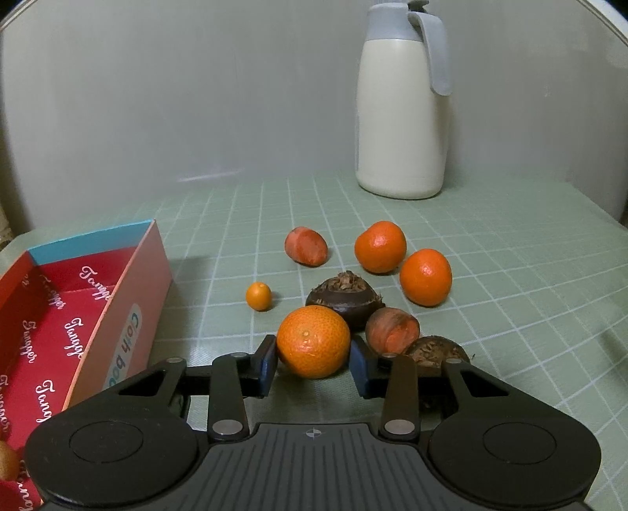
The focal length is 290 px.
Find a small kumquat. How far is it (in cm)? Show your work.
Position in the image: (258, 296)
Edges: (259, 282), (259, 311)
Apparent size = 311 - 282 = 29 px
True size ≈ 2.1 cm
Distance from the camera = focal length · true size / apparent size = 290 · 2.1 / 29 = 21.0 cm
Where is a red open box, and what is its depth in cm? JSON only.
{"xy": [79, 314], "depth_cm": 19.6}
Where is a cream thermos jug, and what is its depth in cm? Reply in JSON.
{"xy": [402, 102], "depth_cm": 28.7}
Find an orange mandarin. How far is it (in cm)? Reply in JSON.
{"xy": [313, 341], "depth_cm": 13.2}
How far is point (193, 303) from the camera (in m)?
0.21
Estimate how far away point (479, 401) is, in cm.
6.5
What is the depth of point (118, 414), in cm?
5.6
